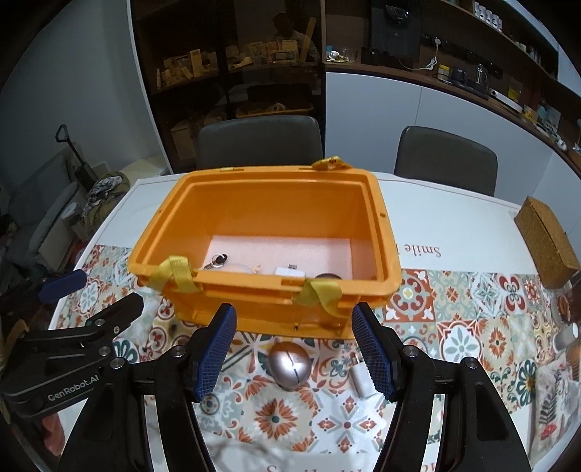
Input: Measure the straight-line distance from the white plug at (361, 379) to the point at (250, 90). Round it.
Output: Approximately 140 centimetres
Input: From the camera, how far is the white plug at (361, 379)? Round it.
Output: Approximately 23 centimetres
Input: Who is nearer to the camera, the point at (250, 263) or the point at (356, 98)?
Output: The point at (250, 263)
Input: How far from the camera would you say the point at (250, 90) is? Round it.
Output: Approximately 105 centimetres
Input: Guess how far the point at (458, 100) is from the lens. Round it.
Output: Approximately 60 centimetres
Input: Length of the straight line joining the point at (458, 100) and the point at (283, 198)? Round it.
Output: Approximately 96 centimetres
Input: How far does the point at (458, 100) lie from the point of view of this shot? Round it.
Output: Approximately 60 centimetres
